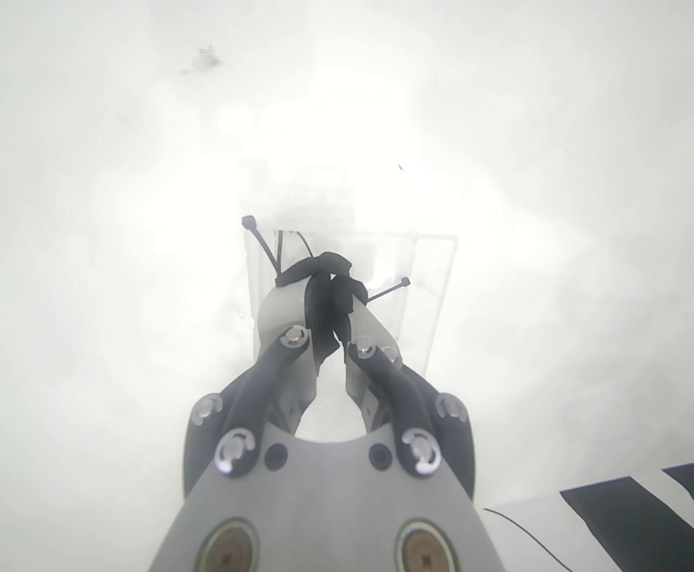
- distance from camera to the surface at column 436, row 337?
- 170 millimeters
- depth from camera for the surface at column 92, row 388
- 186 millimeters
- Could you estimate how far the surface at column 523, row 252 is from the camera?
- 149 millimeters
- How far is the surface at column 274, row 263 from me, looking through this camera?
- 150 millimeters
